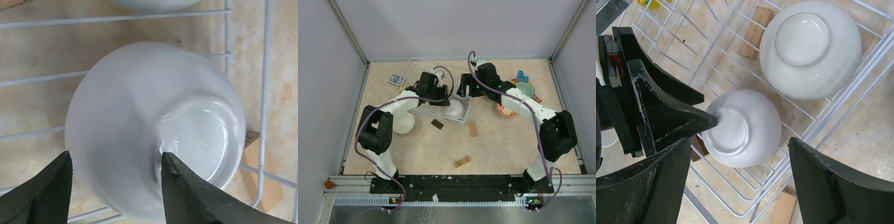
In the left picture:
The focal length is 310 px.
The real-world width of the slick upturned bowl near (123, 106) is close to 4 inches.
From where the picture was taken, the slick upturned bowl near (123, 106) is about 6 inches away.
